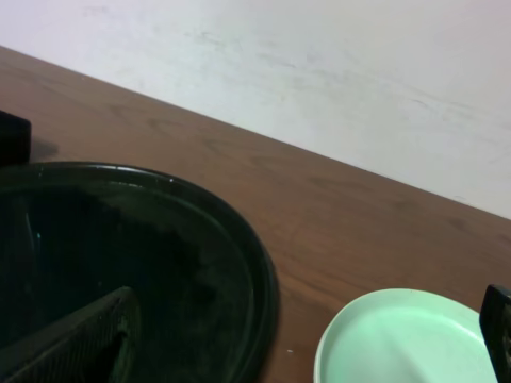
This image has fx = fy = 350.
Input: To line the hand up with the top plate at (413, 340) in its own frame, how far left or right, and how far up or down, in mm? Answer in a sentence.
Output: To line the gripper up with the top plate at (413, 340) in its own frame, it should move 97 mm right and 179 mm down.
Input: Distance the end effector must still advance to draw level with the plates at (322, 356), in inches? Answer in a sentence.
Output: Ignoring sideways offset, the plates at (322, 356) is ahead of the fingertips along the approach axis by 4.4 in.
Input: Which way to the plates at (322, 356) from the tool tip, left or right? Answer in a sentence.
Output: Relative to my fingers, the plates at (322, 356) is on my right.
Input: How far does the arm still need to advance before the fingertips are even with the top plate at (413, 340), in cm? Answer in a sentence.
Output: The along-axis distance from the fingertips to the top plate at (413, 340) works out to 15.2 cm.
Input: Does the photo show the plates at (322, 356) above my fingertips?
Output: No.
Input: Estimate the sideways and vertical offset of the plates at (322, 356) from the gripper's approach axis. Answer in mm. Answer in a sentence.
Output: The sideways and vertical offset from the gripper's axis to the plates at (322, 356) is 13 mm right and 151 mm down.
